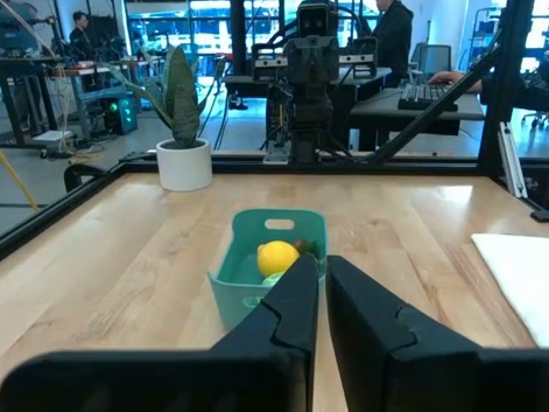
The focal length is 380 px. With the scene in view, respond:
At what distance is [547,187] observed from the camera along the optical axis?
2.330ft

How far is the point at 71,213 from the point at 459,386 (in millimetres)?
644

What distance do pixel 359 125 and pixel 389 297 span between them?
1.04 m

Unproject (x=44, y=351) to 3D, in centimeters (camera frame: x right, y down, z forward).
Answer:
(-19.2, 12.2, 32.0)

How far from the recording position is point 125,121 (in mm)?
4214

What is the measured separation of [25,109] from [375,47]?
13.830ft

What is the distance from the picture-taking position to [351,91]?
1051 mm

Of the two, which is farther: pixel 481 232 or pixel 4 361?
pixel 481 232

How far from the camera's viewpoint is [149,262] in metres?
0.45

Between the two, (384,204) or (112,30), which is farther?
(112,30)

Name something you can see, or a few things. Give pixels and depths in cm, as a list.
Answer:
- lemon (277, 257): 37.9 cm

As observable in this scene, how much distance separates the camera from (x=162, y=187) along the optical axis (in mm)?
689

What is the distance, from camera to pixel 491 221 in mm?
530

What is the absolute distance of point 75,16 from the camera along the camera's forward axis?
3823mm

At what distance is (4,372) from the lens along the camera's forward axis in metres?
0.30

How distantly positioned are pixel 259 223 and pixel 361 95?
0.91 meters

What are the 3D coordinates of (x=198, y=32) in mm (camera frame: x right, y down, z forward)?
(-822, -1892, 4143)

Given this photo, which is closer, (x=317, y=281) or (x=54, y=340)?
(x=317, y=281)
